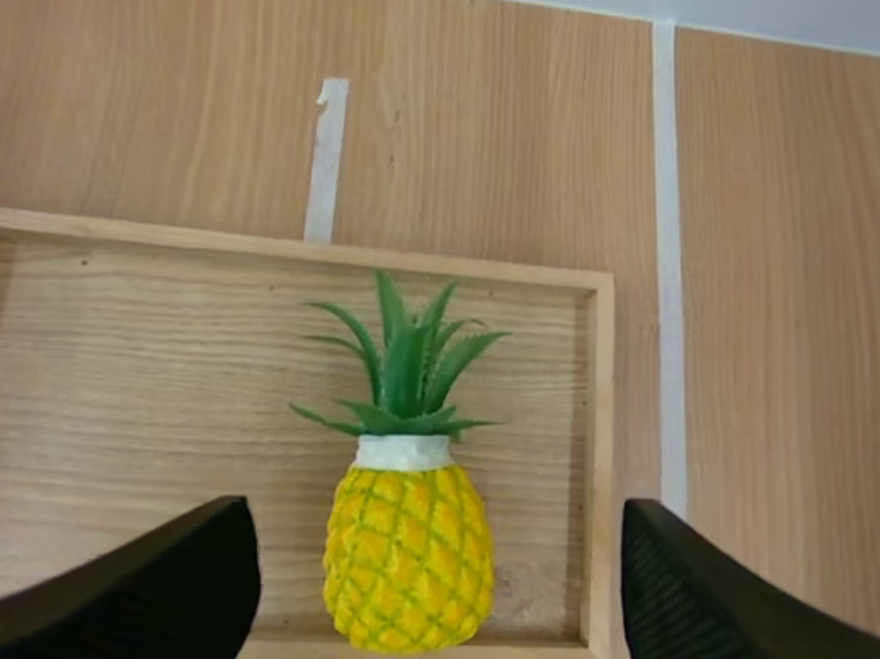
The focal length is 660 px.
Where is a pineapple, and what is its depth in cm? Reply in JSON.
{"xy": [409, 555], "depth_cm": 20.9}
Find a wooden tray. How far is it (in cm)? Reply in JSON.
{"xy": [140, 356], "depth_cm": 26.4}
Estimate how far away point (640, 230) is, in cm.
31.9
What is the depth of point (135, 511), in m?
0.252
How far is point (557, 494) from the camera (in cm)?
27.7
